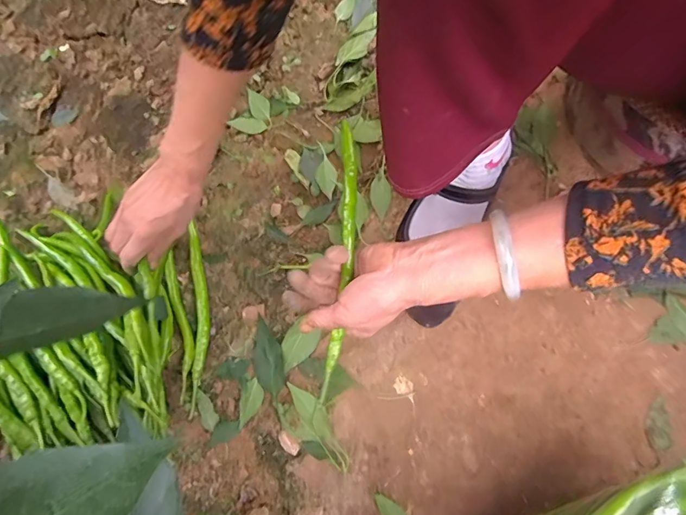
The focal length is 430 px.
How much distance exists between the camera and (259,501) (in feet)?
1.683

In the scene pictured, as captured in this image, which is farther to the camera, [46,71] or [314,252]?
[46,71]

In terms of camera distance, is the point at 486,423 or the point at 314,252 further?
the point at 314,252

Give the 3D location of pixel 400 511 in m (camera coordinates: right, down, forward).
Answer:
(0.059, 0.260, 0.441)

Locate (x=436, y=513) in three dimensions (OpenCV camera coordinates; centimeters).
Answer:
(9.6, 26.5, 44.6)

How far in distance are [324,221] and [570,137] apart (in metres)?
0.333

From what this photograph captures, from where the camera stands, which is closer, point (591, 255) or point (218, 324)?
point (591, 255)

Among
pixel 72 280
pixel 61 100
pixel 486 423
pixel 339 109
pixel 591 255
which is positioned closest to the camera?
pixel 591 255

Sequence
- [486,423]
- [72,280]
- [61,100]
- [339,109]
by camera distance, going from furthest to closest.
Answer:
[61,100] > [339,109] > [72,280] > [486,423]

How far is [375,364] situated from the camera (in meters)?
0.488

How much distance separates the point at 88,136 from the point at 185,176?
31.9 centimetres

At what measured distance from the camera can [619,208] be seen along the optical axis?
0.963 feet

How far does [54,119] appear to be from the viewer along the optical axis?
67.8 centimetres

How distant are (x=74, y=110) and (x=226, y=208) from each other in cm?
30.9

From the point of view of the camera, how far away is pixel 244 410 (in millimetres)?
550

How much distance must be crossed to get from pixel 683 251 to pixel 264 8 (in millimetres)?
355

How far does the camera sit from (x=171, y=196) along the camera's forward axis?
1.503ft

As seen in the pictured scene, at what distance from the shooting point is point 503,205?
0.524m

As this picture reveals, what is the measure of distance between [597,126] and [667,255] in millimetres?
287

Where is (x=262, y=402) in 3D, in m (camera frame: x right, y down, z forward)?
(-0.102, 0.183, 0.543)

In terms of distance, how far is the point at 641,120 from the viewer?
441 millimetres

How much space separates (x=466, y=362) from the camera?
1.558 feet

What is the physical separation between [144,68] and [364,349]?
0.563 meters
